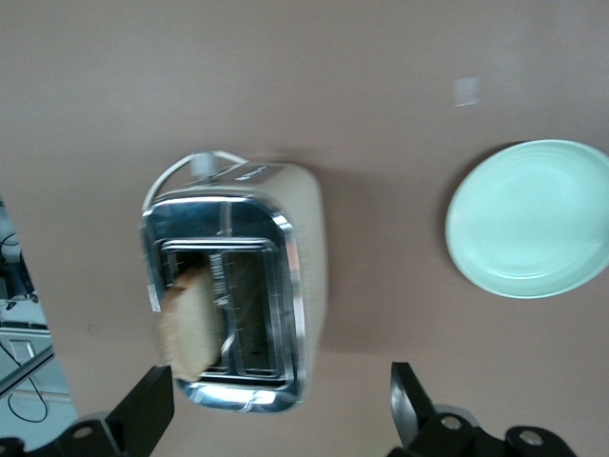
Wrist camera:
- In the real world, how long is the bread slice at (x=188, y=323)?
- 0.106 meters
